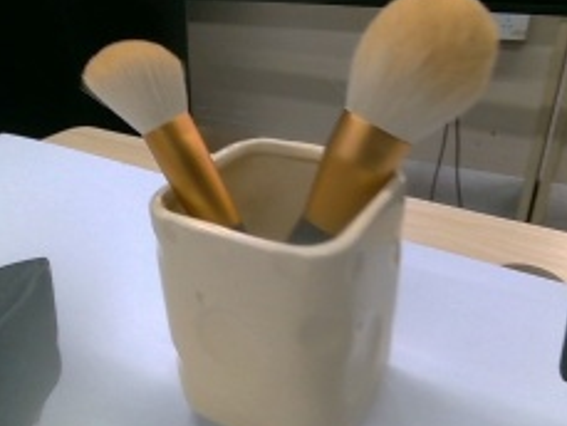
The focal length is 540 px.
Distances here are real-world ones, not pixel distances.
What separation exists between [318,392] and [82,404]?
12.5cm

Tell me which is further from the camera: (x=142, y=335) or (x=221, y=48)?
(x=221, y=48)

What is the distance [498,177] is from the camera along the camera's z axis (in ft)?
4.789

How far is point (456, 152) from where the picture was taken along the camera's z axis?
57.98 inches

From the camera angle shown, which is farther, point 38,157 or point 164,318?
point 38,157

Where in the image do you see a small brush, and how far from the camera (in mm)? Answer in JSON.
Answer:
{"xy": [159, 120], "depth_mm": 192}

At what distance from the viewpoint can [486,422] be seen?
0.775 feet

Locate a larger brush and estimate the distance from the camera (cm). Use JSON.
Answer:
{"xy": [402, 95], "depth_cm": 18.8}

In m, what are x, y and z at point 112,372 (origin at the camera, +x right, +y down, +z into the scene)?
(-0.088, 0.082, 0.268)

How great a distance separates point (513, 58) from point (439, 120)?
4.120ft

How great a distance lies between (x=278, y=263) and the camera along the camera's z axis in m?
0.168

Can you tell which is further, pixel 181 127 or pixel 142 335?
pixel 142 335

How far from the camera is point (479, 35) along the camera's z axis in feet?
0.606

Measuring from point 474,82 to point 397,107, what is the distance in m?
0.027

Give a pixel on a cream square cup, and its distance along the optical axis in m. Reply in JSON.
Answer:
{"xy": [278, 318], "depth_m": 0.179}

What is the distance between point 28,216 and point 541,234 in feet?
1.305

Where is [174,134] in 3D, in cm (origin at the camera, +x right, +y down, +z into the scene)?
(-4.0, -2.8, 19.6)

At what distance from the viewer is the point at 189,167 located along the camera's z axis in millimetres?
199

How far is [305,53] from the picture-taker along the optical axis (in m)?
1.561

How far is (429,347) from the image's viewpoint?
279mm
